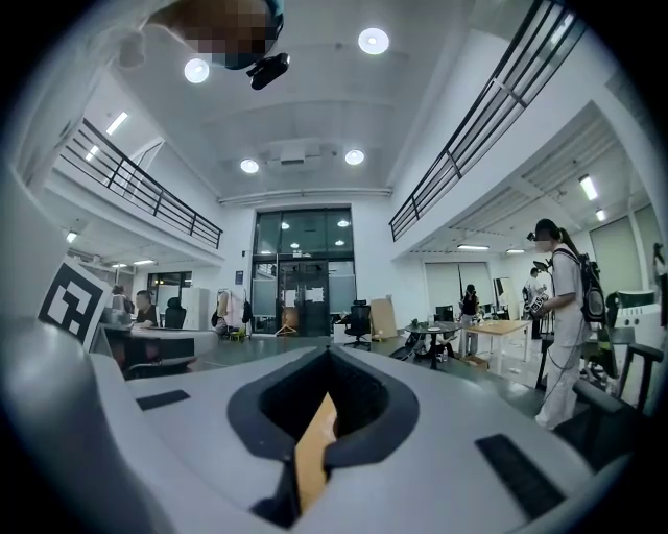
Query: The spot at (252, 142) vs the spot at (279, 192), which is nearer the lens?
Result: spot at (252, 142)
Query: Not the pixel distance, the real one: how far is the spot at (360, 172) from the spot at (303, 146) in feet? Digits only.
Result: 6.4
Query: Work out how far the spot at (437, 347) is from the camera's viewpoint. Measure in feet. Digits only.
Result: 6.9
